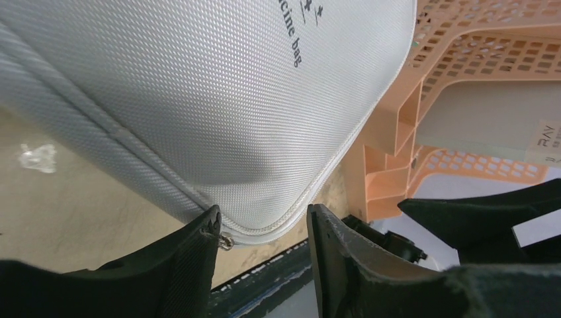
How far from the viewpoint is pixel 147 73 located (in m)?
0.09

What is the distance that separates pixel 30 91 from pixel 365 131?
34.9 centimetres

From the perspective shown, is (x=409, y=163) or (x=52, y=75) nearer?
(x=52, y=75)

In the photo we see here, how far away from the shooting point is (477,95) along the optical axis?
0.42m

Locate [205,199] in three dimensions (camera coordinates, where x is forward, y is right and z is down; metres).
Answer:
(0.139, -0.039, 0.018)

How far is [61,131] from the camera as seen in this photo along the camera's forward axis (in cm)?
8.6

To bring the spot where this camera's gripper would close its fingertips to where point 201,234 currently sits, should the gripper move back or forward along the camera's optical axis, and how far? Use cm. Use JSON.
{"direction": "back", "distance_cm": 4.6}

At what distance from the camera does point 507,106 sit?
15.37 inches

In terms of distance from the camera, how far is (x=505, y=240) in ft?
0.77

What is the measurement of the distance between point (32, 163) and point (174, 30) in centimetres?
12.9

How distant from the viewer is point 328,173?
8.67 inches

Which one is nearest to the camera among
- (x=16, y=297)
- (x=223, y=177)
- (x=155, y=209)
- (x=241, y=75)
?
(x=16, y=297)

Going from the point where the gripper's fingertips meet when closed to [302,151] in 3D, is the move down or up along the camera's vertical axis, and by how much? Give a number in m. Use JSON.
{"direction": "up", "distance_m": 0.031}

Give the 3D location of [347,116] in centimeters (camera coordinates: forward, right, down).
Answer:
(20.6, 4.5, -3.2)

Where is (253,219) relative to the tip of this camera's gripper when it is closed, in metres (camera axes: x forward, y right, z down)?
(0.026, -0.011, 0.010)

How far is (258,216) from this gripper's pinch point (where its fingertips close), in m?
0.03

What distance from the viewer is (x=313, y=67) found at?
6.00 inches

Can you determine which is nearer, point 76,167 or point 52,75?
point 52,75

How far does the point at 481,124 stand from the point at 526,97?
0.238 ft

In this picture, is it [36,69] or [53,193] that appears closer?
[36,69]

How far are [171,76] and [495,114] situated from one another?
1.455ft

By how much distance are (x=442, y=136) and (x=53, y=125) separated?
1.439 feet

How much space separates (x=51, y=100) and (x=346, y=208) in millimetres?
542

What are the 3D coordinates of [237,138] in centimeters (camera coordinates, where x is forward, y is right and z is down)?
(13.0, -2.1, -1.1)

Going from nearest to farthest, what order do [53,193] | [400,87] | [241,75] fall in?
[241,75] < [53,193] < [400,87]

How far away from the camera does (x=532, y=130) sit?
0.35m

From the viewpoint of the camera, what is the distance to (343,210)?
566 mm
